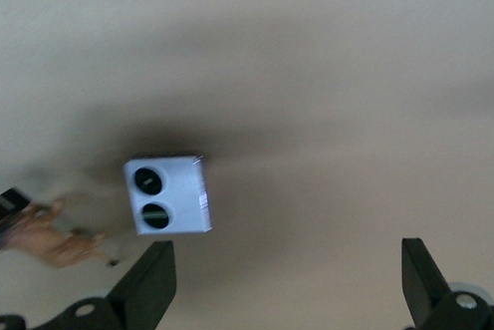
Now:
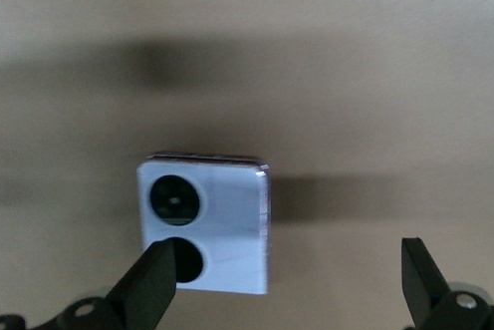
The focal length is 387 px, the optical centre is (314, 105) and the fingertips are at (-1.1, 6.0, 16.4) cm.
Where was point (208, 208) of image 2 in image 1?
[169, 184]
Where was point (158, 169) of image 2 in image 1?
[137, 164]
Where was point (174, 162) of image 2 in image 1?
[146, 159]
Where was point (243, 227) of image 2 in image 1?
[190, 194]
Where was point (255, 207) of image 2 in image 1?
[196, 182]
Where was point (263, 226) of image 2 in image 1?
[202, 193]
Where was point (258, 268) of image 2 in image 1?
[201, 217]
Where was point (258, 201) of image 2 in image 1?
[197, 178]
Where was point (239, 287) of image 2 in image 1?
[192, 229]
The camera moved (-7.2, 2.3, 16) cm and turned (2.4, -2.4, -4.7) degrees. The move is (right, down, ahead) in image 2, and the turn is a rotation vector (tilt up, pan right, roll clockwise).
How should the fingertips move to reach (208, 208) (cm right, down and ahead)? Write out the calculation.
In image 1: (169, 184)
Lens distortion: small
Without the rotation = (169, 184) rotated by (-2.4, 2.4, 4.7) degrees = (179, 188)
Disparity in x = 179 − 208 = -29 px
Pixels from centre = 179 − 314 = -135 px
Depth = (focal length × move right − pixels from centre × move ahead) ÷ disparity = (387 × (-7.2) − (-135) × 16) ÷ (-29) = (-2786.4 − (-2160)) ÷ (-29) = -626.4 ÷ (-29) = 21.6 cm
Right of the camera = (x − centre x) × depth ÷ focal length = (208 − 314) × 21.6 ÷ 387 = -5.9 cm
Down from the camera = (y − centre y) × depth ÷ focal length = (208 − 105) × 21.6 ÷ 387 = 5.7 cm
Offset = (right, down, depth) − fingertips = (-5.9, 5.7, 21.6) − (-1.1, 6.0, 16.4) = (-4.8, -0.3, 5.2) cm
Between the fingers? no
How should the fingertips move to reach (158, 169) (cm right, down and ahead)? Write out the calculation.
In image 1: (137, 164)
Lens distortion: small
Without the rotation = (137, 164) rotated by (-2.4, 2.4, 4.7) degrees = (150, 166)
Disparity in x = 150 − 158 = -8 px, too small to triangulate
Depth ≈ 21.2 cm
Right of the camera = (x − centre x) × depth ÷ focal length = (158 − 314) × 21.2 ÷ 387 = -8.5 cm
Down from the camera = (y − centre y) × depth ÷ focal length = (169 − 105) × 21.2 ÷ 387 = 3.5 cm
Offset = (right, down, depth) − fingertips = (-8.5, 3.5, 21.2) − (-1.1, 6.0, 16.4) = (-7.4, -2.5, 4.8) cm
Between the fingers? no
